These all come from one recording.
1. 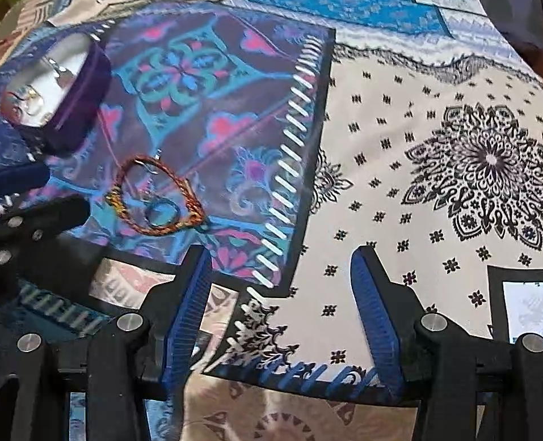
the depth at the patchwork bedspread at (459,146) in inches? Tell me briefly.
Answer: Roughly 6.7 in from the viewpoint.
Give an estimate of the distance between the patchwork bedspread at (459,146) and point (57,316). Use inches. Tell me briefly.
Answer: Best guess: 9.8 in.
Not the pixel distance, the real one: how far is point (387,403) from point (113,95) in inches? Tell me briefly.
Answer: I get 10.3 in.
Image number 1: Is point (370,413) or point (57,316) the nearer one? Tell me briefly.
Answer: It looks like point (370,413) is nearer.
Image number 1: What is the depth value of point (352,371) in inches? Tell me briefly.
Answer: I'd say 4.9 in.
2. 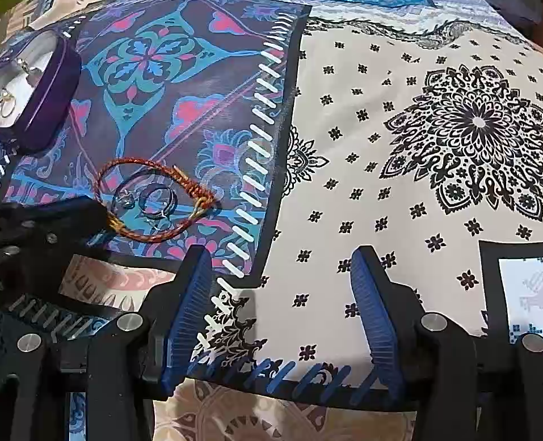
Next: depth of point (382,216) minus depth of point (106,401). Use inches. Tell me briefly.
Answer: Around 3.4 in, I think.
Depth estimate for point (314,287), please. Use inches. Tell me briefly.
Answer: Somewhere near 5.5 in.
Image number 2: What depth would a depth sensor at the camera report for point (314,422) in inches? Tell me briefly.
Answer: Point (314,422) sits about 4.0 in away.
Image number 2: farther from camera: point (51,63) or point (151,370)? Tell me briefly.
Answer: Point (51,63) is deeper.
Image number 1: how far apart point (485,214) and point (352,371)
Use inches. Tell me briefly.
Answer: Roughly 3.7 in.
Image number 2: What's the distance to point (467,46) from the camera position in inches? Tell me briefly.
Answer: Roughly 6.8 in from the viewpoint.
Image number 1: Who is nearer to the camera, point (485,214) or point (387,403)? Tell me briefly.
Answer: Point (387,403) is in front.
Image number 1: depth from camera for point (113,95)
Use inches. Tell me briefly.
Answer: That's 9.3 in.
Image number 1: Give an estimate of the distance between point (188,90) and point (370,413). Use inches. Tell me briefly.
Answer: I'd say 8.5 in.
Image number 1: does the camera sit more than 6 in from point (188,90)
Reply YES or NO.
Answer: YES
